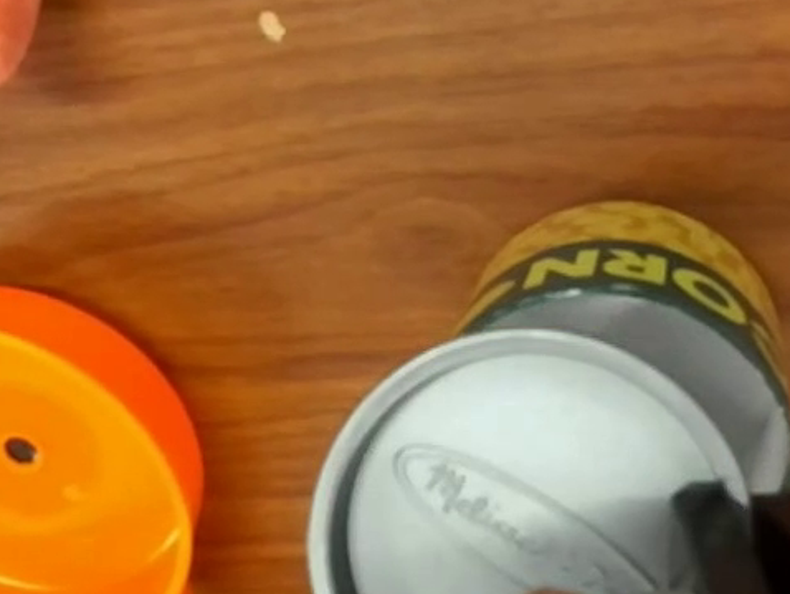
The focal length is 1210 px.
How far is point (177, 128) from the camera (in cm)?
23.8
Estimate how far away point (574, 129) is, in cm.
22.7
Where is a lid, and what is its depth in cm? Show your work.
Location: (518, 455)
Edge pixels: (312, 547), (705, 417)
Apparent span = √((705 − 312)² + (547 − 417)²) = 414 px
Real span ≈ 6.1 cm
Distance = focal length × real span ÷ apparent span = 1210 × 6.1 ÷ 414 = 17.8 cm
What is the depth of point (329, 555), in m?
0.180
